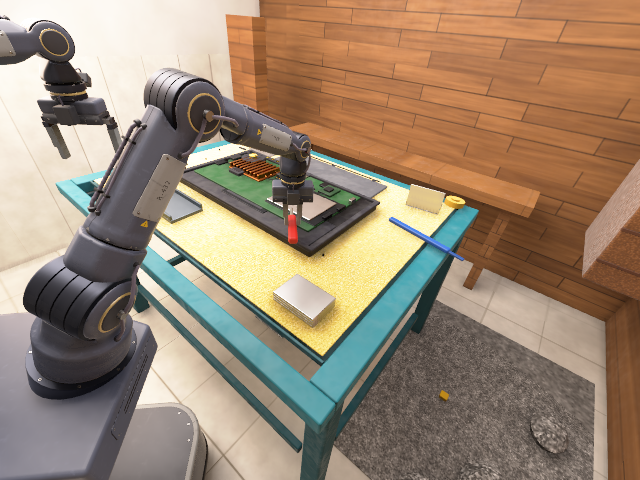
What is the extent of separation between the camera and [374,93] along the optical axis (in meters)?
2.083

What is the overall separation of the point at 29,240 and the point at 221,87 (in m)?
1.701

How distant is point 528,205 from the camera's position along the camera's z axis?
4.890 feet

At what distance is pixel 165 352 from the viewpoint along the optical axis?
1442 millimetres

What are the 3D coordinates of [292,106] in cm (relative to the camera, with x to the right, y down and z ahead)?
(-24.3, -117.9, 259.2)

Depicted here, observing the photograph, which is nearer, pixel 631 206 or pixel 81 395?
pixel 81 395

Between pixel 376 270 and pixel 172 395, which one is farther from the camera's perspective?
pixel 172 395

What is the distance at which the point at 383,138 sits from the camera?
218.7cm

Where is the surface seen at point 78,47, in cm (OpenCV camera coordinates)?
(-135.1, -107.7, 164.3)

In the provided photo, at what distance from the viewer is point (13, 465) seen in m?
0.420

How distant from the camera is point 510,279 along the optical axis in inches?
80.72

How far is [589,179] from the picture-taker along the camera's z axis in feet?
5.115

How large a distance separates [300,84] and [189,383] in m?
2.278

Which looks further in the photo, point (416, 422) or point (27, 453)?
point (416, 422)

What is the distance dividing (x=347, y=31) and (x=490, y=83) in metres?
1.015

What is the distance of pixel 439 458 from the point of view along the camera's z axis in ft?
3.806

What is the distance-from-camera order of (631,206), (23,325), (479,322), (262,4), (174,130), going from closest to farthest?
(174,130), (23,325), (631,206), (479,322), (262,4)

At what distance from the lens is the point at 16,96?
1.536 m

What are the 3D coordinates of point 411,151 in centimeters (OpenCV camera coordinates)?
(65.3, -63.2, 209.7)

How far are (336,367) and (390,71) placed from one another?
197.6cm

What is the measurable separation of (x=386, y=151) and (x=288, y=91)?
45.06 inches

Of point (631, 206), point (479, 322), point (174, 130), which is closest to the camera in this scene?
point (174, 130)

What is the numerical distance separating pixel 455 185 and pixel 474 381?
3.362 ft
